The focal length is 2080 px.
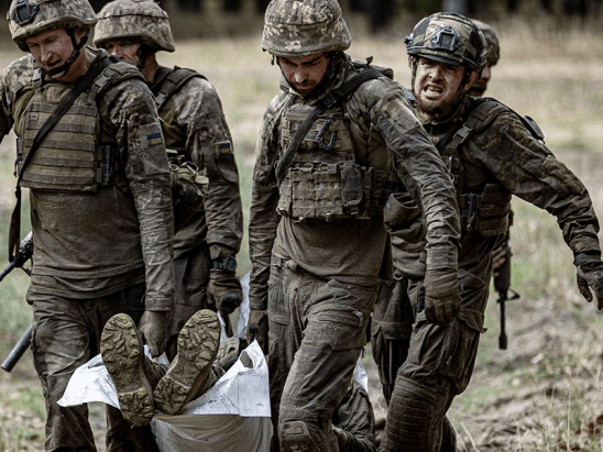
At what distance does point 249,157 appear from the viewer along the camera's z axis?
26.0 metres

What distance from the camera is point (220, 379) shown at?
8.77 m

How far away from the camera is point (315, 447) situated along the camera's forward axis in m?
8.62

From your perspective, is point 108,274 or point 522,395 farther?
point 522,395

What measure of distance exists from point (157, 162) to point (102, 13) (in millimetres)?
2595

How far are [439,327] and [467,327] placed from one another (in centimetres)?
21

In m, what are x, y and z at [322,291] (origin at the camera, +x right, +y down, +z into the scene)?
(0.09, 0.29, 9.07)

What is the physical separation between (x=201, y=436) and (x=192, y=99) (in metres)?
2.69

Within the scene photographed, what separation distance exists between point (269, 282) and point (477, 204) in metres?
1.03

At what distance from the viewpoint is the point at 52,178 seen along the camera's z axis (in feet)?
30.2

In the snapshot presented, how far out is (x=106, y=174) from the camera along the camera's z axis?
931 cm

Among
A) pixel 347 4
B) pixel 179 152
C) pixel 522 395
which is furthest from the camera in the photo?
pixel 347 4

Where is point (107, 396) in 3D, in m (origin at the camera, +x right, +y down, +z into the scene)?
(-0.79, 0.69, 8.42)

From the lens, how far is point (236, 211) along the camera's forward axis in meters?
11.3

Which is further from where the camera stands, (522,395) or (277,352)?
(522,395)

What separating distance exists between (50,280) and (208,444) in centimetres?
106

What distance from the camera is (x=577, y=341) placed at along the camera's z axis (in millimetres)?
15836

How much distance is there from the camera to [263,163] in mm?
9576

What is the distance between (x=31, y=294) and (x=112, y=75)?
1.12 metres

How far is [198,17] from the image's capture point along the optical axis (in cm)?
7061

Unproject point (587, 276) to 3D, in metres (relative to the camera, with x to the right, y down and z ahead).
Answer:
(1.24, 0.22, 9.11)

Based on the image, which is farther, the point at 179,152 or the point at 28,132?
the point at 179,152

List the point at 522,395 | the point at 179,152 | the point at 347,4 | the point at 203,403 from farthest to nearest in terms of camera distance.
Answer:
the point at 347,4 → the point at 522,395 → the point at 179,152 → the point at 203,403
